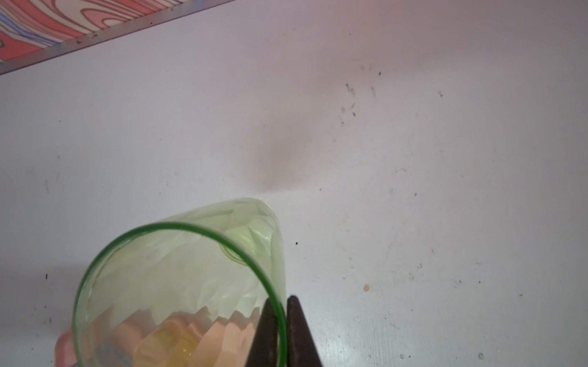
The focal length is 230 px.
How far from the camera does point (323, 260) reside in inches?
11.40

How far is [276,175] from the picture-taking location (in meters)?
0.302

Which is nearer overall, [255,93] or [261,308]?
[261,308]

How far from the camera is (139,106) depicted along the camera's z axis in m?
0.337

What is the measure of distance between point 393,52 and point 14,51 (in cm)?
64.4

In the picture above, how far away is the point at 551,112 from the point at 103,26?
63.1 centimetres

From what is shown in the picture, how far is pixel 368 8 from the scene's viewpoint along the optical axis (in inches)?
11.53

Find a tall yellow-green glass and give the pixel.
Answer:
[175,294]

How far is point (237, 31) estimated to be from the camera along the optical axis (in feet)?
1.044

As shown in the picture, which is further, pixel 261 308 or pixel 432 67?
pixel 432 67

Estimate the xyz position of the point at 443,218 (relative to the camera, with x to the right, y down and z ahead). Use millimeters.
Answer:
(165, 36, 272)

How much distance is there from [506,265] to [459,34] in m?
0.244

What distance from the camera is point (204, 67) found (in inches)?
12.74

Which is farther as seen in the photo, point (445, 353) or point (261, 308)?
point (445, 353)

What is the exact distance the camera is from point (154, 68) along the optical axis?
0.336 m

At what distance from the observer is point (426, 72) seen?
0.280 meters

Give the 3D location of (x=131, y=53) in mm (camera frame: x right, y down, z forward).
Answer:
(-256, -192, 344)

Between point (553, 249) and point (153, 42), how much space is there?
0.554 m
